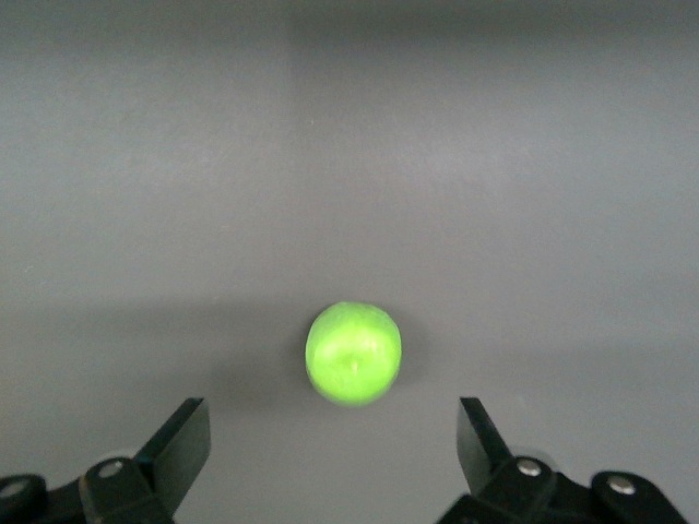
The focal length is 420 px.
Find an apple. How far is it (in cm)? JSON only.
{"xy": [354, 353], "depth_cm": 30.7}
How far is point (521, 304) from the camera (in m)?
0.37
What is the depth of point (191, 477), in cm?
13.8
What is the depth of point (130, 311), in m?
0.37
